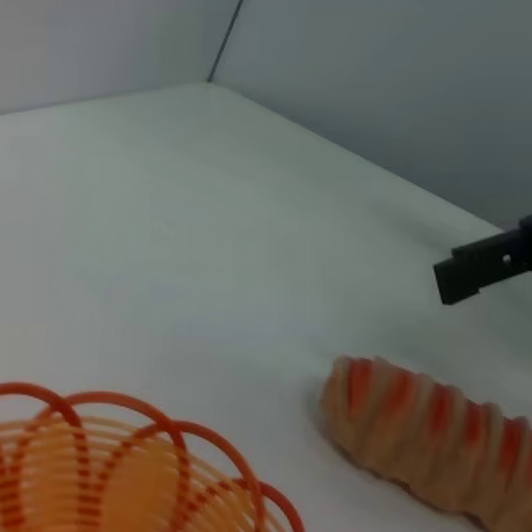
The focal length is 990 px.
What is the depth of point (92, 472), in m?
0.320
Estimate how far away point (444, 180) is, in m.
0.848
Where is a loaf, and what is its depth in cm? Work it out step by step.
Pixel: (470, 456)
Opposite edges: (450, 513), (497, 407)
Apparent span = √((497 − 450)² + (513 − 407)²) = 116 px
Actual span ≈ 5.0 cm
Depth = focal length × actual span / apparent span = 990 × 5.0 / 116 = 42.7 cm
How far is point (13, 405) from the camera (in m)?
0.380
